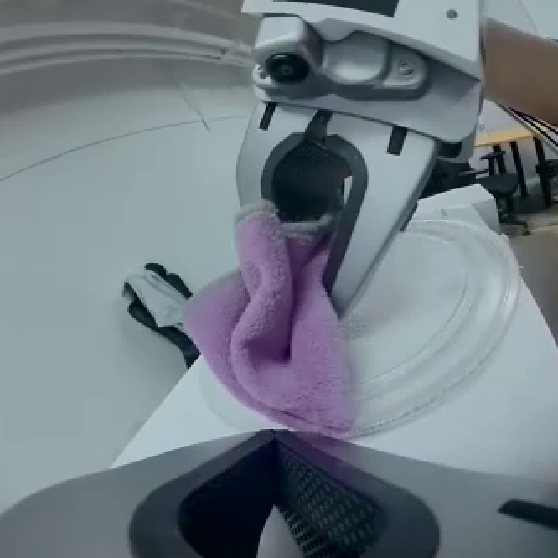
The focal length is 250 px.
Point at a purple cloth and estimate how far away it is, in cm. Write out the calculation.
Location: (265, 325)
Opposite edges: (189, 335), (335, 314)
Span in the image = √((335 − 189)² + (335 − 314)²) = 148 px
Real span ≈ 7.2 cm
Depth = focal length × real span / span in the image = 250 × 7.2 / 148 = 12.2 cm
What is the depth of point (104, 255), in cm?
148.2
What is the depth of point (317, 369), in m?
0.109
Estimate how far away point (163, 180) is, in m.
1.861
